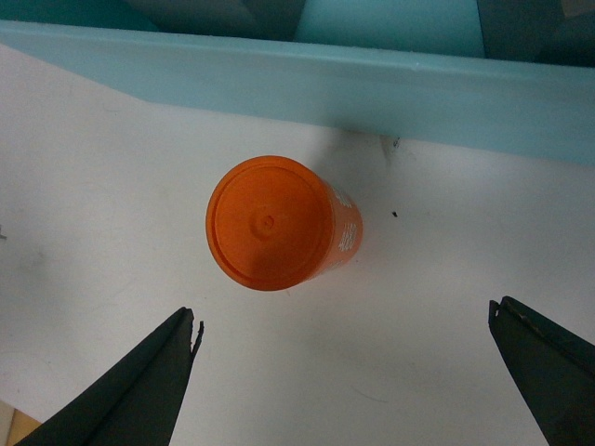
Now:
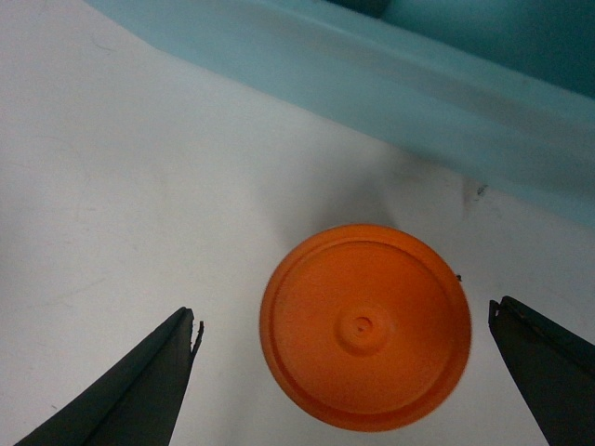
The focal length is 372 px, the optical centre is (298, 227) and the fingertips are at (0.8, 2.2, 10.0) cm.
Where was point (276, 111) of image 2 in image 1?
[237, 123]
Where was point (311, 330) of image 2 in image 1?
[237, 231]
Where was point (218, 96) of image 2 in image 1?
[196, 123]
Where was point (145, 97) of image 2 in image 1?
[145, 137]
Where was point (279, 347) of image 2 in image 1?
[221, 249]
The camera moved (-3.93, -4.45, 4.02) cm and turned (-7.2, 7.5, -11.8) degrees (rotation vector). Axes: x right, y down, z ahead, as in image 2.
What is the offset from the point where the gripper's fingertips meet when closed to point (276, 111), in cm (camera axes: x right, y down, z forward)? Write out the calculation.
Match in image 1: (237, 123)
Lens distortion: small
With the camera's turn undone = (237, 123) rotated by (7.2, -7.5, 11.8) degrees = (211, 50)
Disparity in x = 211 − 276 = -65 px
Pixels from centre = 211 − 298 = -87 px
Depth = (focal length × move right − pixels from centre × move ahead) / disparity = (372 × (-3.93) − (-87) × 4.02) / (-65) = (-1461.96 − (-349.74)) / (-65) = -1112.22 / (-65) = 17.1 cm
Right of the camera = (x − centre x) × depth / focal length = (276 − 298) × 17.1 / 372 = -1.0 cm
Down from the camera = (y − centre y) × depth / focal length = (111 − 227) × 17.1 / 372 = -5.3 cm
Offset = (right, down, depth) − fingertips = (-1.0, -5.3, 17.1) − (0.8, 2.2, 10.0) = (-1.8, -7.5, 7.1) cm
Between the fingers? no
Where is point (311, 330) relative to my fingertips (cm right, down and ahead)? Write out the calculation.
Match in image 1: (237, 231)
Lens distortion: small
With the camera's turn undone = (237, 231) rotated by (7.2, -7.5, 11.8) degrees = (191, 165)
Disparity in y = 165 − 330 = -165 px
Pixels from centre = 165 − 227 = -62 px
Depth = (focal length × move down − pixels from centre × move ahead) / disparity = (372 × (-4.45) − (-62) × 4.02) / (-165) = (-1655.4 − (-249.24)) / (-165) = -1406.16 / (-165) = 8.5 cm
Right of the camera = (x − centre x) × depth / focal length = (311 − 298) × 8.5 / 372 = 0.3 cm
Down from the camera = (y − centre y) × depth / focal length = (330 − 227) × 8.5 / 372 = 2.4 cm
Offset = (right, down, depth) − fingertips = (0.3, 2.4, 8.5) − (0.8, 2.2, 10.0) = (-0.5, 0.2, -1.5) cm
Between the fingers? yes
